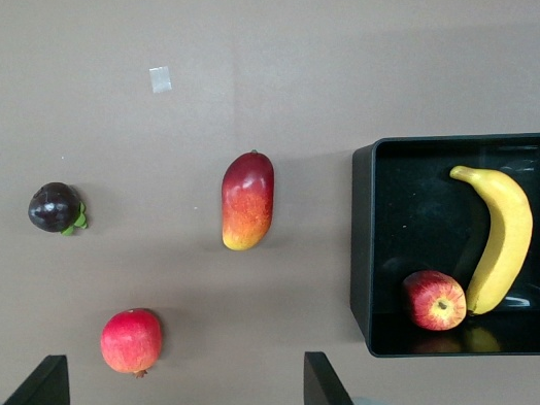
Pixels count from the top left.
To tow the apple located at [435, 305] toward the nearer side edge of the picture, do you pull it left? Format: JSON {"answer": "no"}
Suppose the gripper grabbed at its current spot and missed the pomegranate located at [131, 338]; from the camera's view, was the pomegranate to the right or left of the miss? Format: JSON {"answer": "left"}
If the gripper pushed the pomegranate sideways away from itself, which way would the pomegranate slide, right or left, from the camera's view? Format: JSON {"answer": "left"}
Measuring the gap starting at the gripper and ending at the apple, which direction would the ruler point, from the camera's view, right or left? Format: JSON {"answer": "right"}
